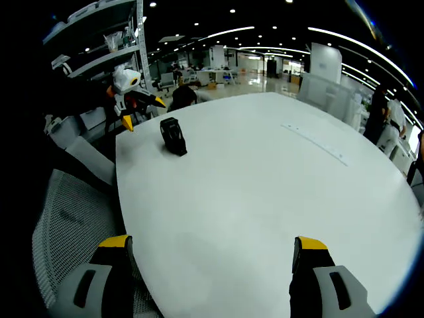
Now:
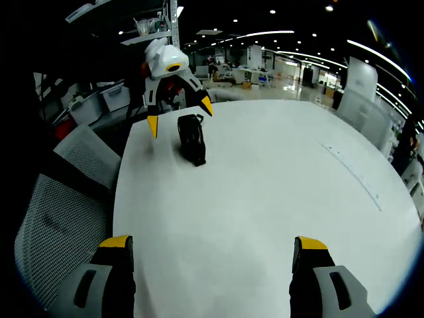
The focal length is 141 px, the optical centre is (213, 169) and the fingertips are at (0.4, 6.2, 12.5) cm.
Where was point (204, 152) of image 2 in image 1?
[185, 145]
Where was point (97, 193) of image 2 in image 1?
[104, 188]
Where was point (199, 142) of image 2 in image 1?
[179, 138]
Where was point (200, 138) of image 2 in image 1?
[180, 134]
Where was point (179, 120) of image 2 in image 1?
[161, 124]
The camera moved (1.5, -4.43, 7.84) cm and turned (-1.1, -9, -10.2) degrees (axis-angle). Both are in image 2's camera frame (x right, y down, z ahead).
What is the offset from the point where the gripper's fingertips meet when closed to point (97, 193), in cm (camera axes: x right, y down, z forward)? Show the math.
Match in image 1: (104, 188)
Lens distortion: too large to triangulate
Estimated depth ≈ 20.5 cm
Right of the camera ≈ -22.9 cm
Down from the camera ≈ 4.7 cm
From the fingertips = (right, down, depth) − fingertips = (-22.9, 4.7, 20.5) − (0.4, 6.2, 12.5) = (-23.3, -1.5, 8.0) cm
Would the fingertips close on that exact spot? no
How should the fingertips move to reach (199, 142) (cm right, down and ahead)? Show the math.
Match in image 1: (179, 138)
Lens distortion: too large to triangulate
Estimated depth ≈ 28.0 cm
Right of the camera = (x − centre x) × depth ÷ focal length = (199 − 213) × 28.0 ÷ 141 = -2.8 cm
Down from the camera = (y − centre y) × depth ÷ focal length = (142 − 169) × 28.0 ÷ 141 = -5.4 cm
From the fingertips = (right, down, depth) − fingertips = (-2.8, -5.4, 28.0) − (0.4, 6.2, 12.5) = (-3.2, -11.6, 15.5) cm
Would the fingertips close on that exact spot? no
